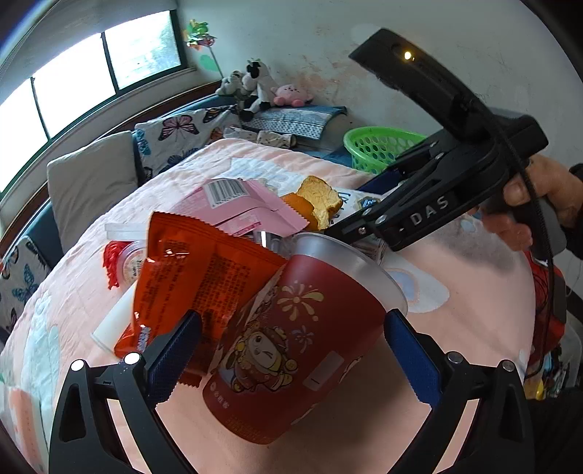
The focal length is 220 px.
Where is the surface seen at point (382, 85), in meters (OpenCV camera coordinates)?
(0.420, -0.749, 0.771)

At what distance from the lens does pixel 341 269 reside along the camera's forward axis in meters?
0.106

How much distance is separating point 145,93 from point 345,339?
80.00 inches

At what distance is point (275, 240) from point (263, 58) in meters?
1.457

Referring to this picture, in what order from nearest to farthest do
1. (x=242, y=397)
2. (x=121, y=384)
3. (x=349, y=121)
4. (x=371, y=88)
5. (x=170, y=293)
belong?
(x=121, y=384)
(x=242, y=397)
(x=170, y=293)
(x=371, y=88)
(x=349, y=121)

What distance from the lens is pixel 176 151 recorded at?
91.8 cm

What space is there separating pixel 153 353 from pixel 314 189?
0.512 feet

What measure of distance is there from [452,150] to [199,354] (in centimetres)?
19.2

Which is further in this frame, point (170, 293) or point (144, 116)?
point (144, 116)

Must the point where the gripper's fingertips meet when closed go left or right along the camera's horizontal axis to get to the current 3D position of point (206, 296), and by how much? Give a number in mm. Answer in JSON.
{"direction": "left", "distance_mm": 50}

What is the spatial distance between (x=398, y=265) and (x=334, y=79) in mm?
1126

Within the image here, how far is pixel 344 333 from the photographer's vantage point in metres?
0.099

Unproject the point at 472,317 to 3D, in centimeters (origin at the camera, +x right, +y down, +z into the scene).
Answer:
(16.6, 6.3, 14.8)

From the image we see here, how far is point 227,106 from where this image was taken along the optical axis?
108.5 centimetres

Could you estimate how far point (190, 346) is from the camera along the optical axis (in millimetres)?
95

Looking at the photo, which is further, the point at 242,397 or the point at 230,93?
the point at 230,93

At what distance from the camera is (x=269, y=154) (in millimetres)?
389

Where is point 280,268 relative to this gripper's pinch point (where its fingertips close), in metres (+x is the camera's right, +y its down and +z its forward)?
(-0.006, -0.022, 0.004)

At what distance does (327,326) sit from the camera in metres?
0.098

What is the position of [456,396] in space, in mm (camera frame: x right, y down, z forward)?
(51, 46, 43)

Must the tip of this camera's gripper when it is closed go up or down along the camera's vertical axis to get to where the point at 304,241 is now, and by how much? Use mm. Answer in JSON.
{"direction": "up", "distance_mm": 38}

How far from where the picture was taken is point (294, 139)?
41.13 inches

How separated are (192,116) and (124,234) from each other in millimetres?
1053

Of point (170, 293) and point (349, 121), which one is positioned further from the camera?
point (349, 121)

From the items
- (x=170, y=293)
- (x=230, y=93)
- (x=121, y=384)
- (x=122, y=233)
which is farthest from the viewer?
(x=230, y=93)

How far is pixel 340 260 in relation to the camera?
0.352 ft

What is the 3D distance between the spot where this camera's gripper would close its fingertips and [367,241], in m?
0.072
